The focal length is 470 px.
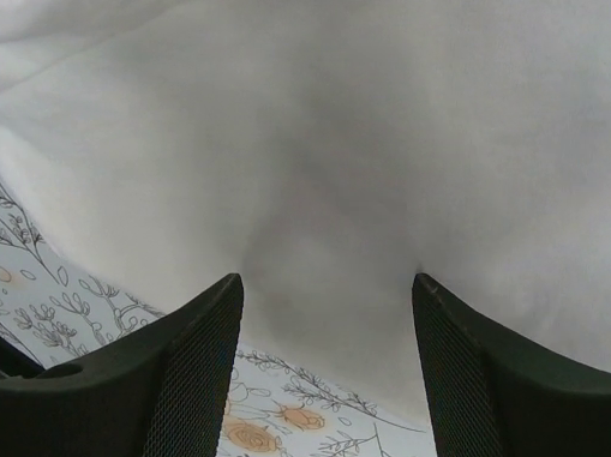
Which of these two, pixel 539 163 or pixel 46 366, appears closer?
pixel 539 163

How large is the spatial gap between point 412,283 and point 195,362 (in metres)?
0.079

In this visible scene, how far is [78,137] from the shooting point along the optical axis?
147mm

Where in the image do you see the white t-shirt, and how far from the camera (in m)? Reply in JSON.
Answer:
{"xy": [426, 108], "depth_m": 0.115}

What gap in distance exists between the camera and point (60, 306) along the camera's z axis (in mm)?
207

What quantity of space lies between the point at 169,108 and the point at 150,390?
8.3cm

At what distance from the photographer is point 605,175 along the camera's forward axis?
0.115 metres

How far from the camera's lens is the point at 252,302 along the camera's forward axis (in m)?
0.175

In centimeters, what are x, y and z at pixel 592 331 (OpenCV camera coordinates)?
(9.3, 3.3, 14.7)

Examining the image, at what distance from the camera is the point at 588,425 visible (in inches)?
1.84

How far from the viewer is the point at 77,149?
15.0 cm

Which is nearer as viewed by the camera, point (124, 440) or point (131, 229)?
point (124, 440)

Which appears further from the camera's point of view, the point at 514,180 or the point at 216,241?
the point at 216,241

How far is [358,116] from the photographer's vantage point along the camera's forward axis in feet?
0.397

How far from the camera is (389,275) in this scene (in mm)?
152

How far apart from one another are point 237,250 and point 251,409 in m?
0.100

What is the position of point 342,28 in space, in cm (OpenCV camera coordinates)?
(0.9, -4.7, 10.8)
